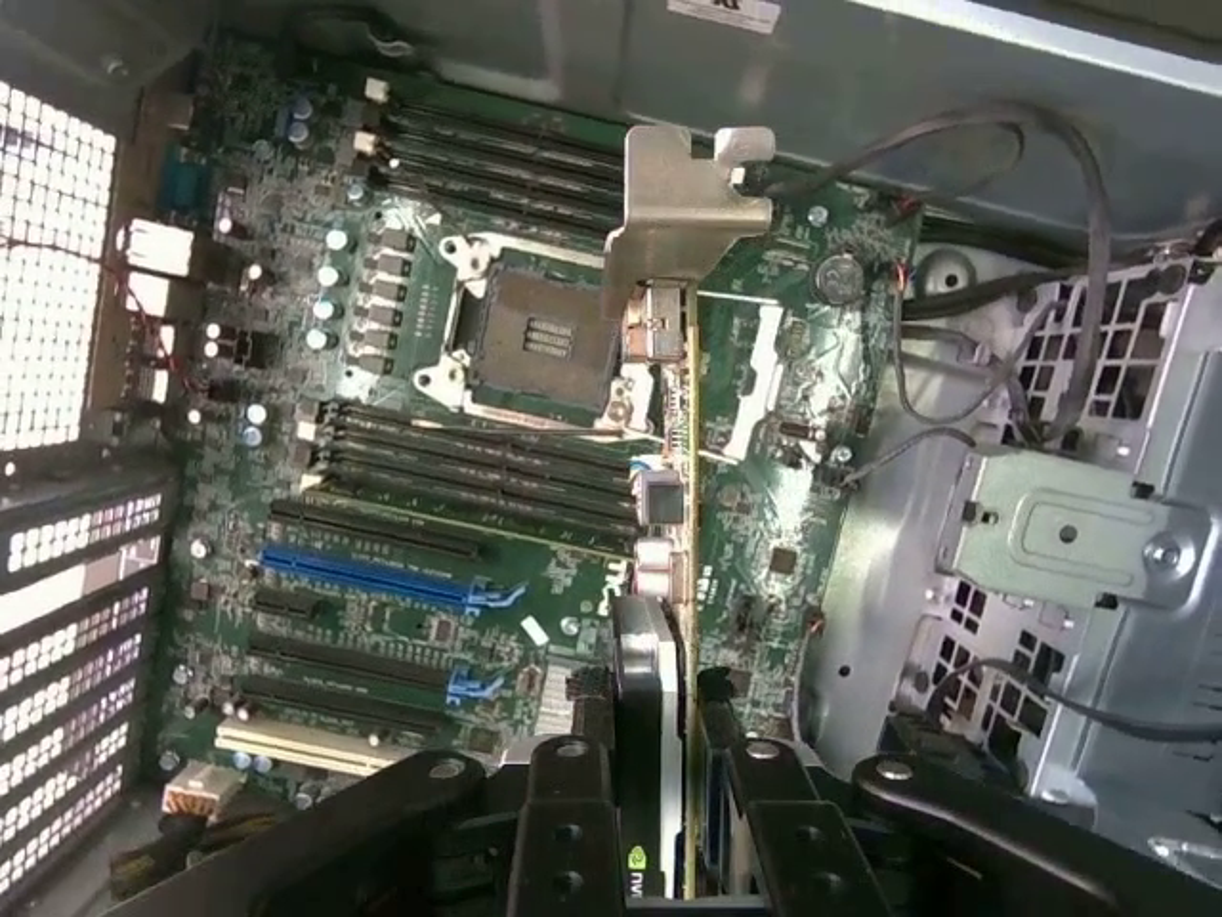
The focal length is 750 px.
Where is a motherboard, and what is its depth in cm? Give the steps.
Location: (417, 430)
Edge pixels: (182, 397), (834, 552)
Size in the image = √((834 - 182)² + (552 - 397)²) = 670 px
True size ≈ 28.9 cm
Distance from the camera = focal length × true size / size in the image = 750 × 28.9 / 670 = 32.4 cm
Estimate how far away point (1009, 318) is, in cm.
34.0
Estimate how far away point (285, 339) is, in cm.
31.5
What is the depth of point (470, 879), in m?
0.097
